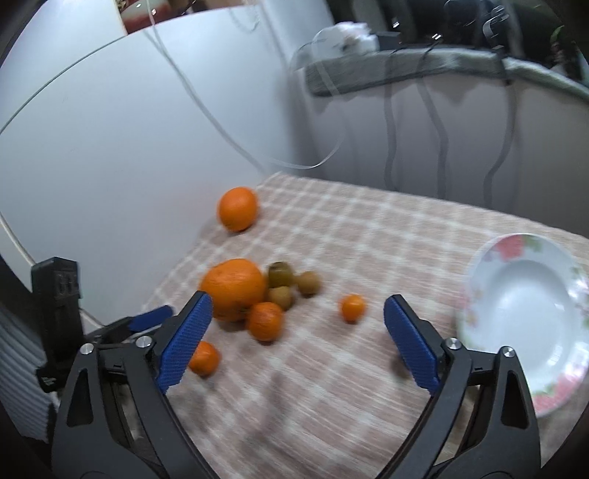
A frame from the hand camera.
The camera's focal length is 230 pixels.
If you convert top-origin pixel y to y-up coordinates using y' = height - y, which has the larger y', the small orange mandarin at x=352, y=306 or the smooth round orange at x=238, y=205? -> the smooth round orange
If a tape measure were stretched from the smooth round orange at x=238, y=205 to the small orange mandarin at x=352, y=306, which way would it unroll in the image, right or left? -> right
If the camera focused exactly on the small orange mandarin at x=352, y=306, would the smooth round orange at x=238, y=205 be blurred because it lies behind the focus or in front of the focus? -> behind the focus
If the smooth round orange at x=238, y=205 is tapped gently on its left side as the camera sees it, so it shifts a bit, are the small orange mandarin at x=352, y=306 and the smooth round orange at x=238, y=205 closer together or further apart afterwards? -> closer together
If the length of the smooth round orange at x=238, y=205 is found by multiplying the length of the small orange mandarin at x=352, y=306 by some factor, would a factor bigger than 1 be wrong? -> no
